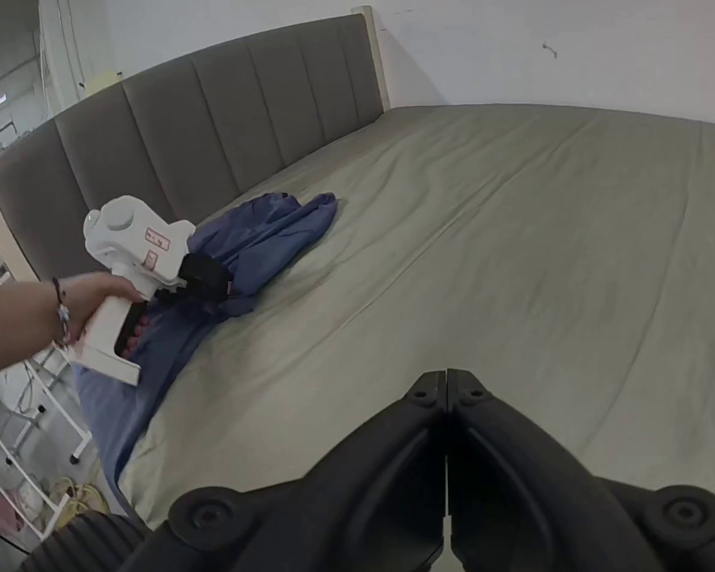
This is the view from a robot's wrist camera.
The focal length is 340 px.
Q: With the spot at pixel <187, 112> as zero, what's the depth of the spot at pixel <236, 198>? Round it. Answer in a sentence.
A: How much farther the spot at pixel <236, 198> is than the spot at pixel <187, 112> from the camera: 15 cm.
Q: Answer this for the image: the spot at pixel <645, 387> closer to the camera than the spot at pixel <390, 222>? True or false?
A: True.
Q: quick check: the spot at pixel <625, 245> or the spot at pixel <187, 381> closer to cam? Answer in a sentence.
A: Comparing the spot at pixel <625, 245> with the spot at pixel <187, 381>, the nearer to the camera is the spot at pixel <625, 245>.
Q: distance from camera to the spot at pixel <452, 23>? Round it. Answer in a sentence.
A: Judging by eye, the spot at pixel <452, 23> is 80 cm from the camera.
Q: How far apart, point to point, are the spot at pixel <645, 387> and the spot at pixel <236, 198>? Round it. Answer in a sentence.
A: The 3D distance between the spot at pixel <645, 387> and the spot at pixel <236, 198> comes to 83 cm.
Q: Distance, the spot at pixel <187, 112> to the spot at pixel <625, 245>? Round it. Reply in plain English.
A: Straight-line distance, the spot at pixel <187, 112> to the spot at pixel <625, 245>: 83 cm.
Q: How far is the spot at pixel <452, 23> from the spot at pixel <187, 381>? Round it. Answer in a sentence.
A: Going straight from the spot at pixel <452, 23> to the spot at pixel <187, 381> covers 109 cm.
